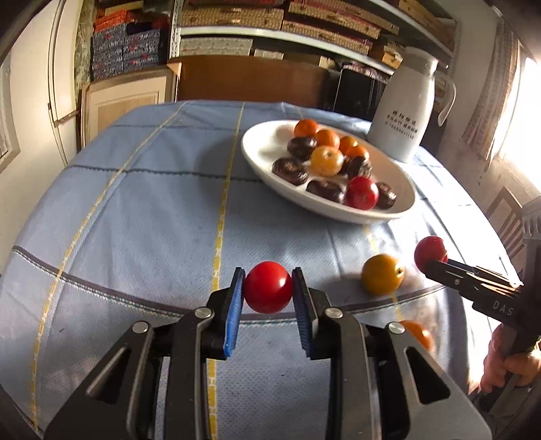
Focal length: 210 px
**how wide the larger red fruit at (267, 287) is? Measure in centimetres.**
about 2.9 centimetres

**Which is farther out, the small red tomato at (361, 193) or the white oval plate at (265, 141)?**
the white oval plate

